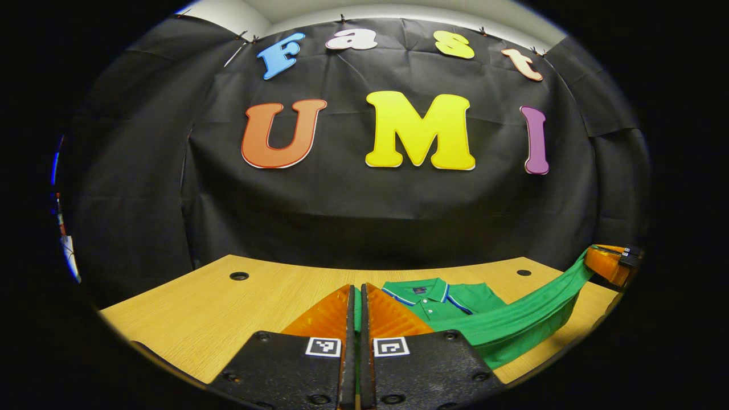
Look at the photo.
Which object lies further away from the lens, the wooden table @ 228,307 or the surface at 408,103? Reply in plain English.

Between the surface at 408,103 and the wooden table @ 228,307, the one that lies farther from the camera is the surface at 408,103.

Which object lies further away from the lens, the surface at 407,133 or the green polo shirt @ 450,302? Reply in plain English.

Between the green polo shirt @ 450,302 and the surface at 407,133, the one that lies farther from the camera is the surface at 407,133.

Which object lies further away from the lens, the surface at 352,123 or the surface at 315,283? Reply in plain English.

Between the surface at 315,283 and the surface at 352,123, the one that lies farther from the camera is the surface at 352,123.

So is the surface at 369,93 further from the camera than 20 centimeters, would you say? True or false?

true

